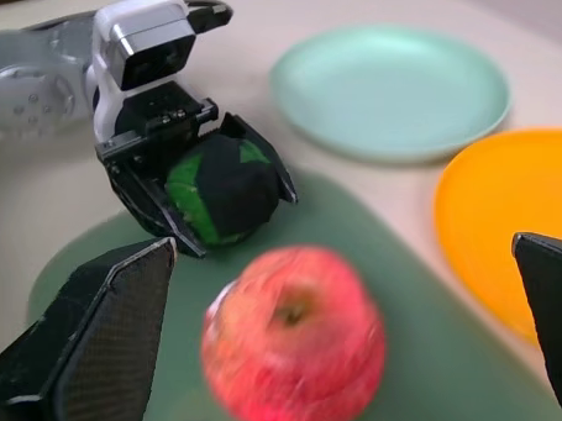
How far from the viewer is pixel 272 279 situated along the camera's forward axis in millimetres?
200

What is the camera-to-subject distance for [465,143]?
34.7 centimetres

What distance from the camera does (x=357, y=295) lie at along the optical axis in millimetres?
196

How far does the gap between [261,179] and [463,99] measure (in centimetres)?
22.7

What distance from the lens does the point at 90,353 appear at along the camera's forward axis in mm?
64

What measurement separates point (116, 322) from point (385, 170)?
0.299 metres

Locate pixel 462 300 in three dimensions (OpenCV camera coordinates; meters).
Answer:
(0.102, 0.051, 0.268)

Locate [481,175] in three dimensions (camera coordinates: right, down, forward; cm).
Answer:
(14.0, -2.4, 33.6)

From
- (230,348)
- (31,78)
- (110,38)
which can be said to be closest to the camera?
(230,348)

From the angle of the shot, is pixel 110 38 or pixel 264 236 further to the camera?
pixel 264 236

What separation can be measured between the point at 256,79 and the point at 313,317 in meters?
0.311

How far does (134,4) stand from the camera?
255 millimetres

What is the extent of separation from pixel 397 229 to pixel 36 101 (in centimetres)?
24.5

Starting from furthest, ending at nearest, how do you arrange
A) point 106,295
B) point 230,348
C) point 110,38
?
point 110,38
point 230,348
point 106,295

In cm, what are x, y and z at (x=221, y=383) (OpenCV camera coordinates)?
(-2.3, 6.8, 18.9)

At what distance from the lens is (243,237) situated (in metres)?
0.306

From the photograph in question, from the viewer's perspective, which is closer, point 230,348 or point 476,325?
point 230,348

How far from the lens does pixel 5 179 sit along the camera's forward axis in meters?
0.355

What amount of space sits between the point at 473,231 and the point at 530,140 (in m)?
0.102

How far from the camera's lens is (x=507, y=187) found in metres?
0.330

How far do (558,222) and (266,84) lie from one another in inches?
10.53

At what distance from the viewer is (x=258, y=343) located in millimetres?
181
